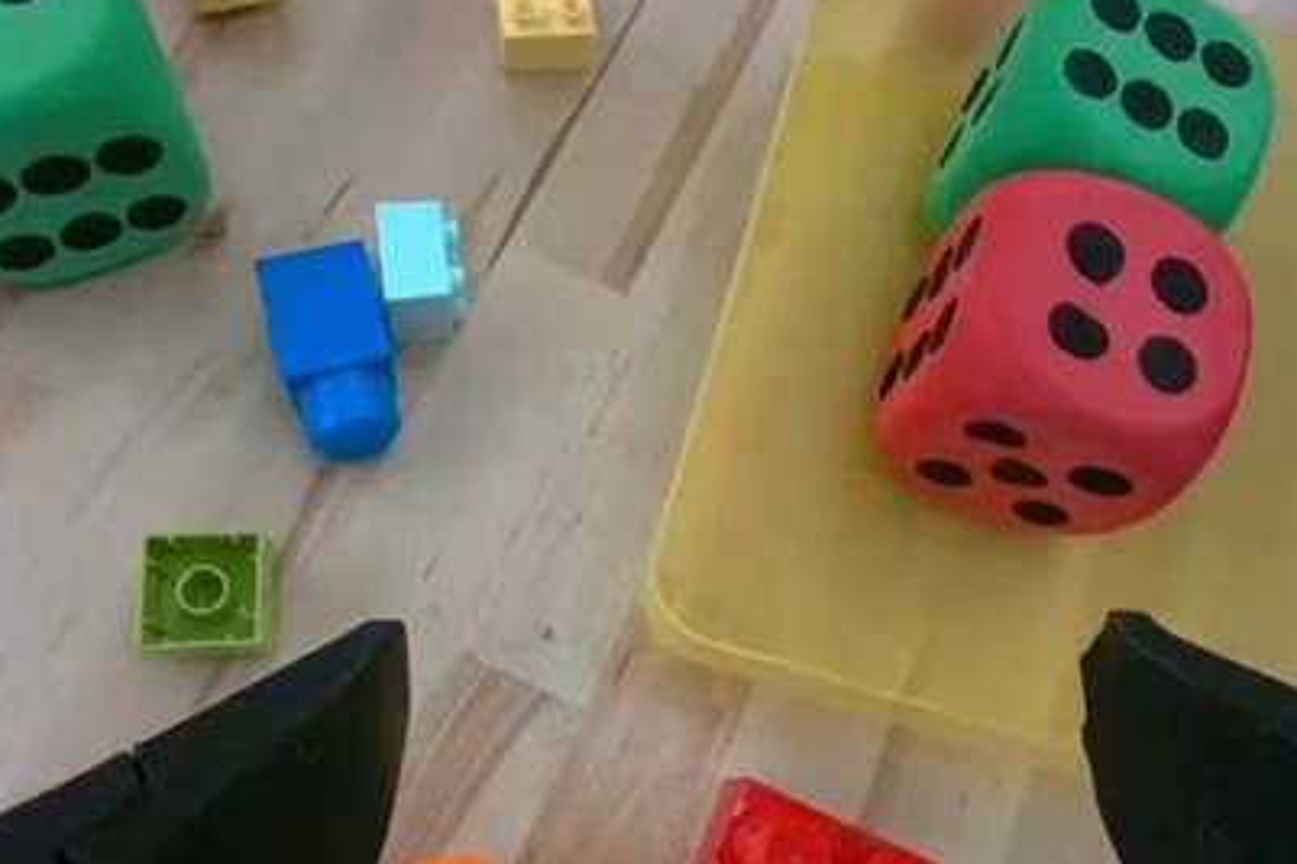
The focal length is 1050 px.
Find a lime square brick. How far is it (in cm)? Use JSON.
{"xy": [205, 593], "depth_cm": 28.5}
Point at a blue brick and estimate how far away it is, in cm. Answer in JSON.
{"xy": [328, 341], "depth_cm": 29.7}
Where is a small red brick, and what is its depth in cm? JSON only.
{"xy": [826, 862], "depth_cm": 27.1}
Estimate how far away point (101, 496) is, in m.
0.30
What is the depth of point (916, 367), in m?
0.30
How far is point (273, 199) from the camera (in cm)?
34.1
